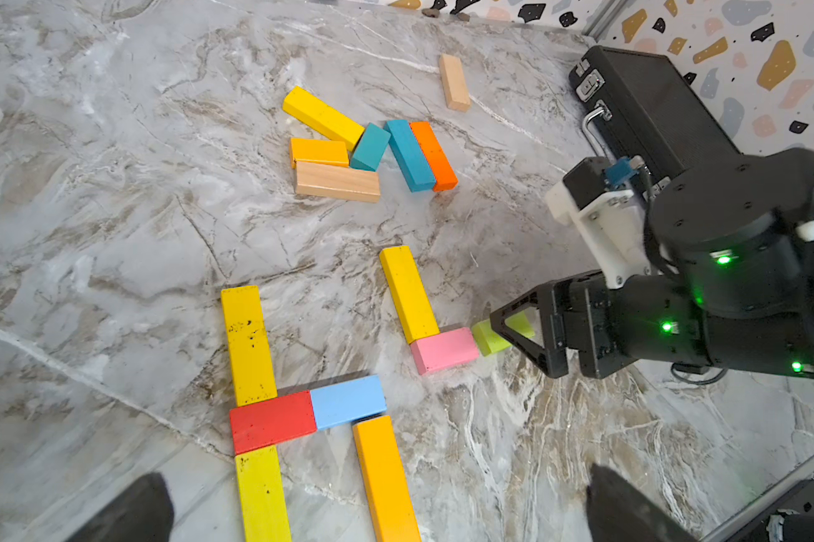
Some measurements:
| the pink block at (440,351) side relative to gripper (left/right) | right |
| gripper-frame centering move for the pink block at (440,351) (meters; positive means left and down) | (-0.059, +0.160) |
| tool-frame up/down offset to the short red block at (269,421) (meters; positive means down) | +0.156 |
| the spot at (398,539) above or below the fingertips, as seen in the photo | below |
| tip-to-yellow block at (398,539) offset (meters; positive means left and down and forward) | (-0.016, +0.221, +0.122) |
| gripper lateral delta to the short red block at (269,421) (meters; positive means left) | +0.079 |
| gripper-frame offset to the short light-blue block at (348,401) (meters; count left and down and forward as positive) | (+0.022, +0.162, +0.188) |
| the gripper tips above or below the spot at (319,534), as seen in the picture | above |
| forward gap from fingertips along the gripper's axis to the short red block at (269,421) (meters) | 0.163 |
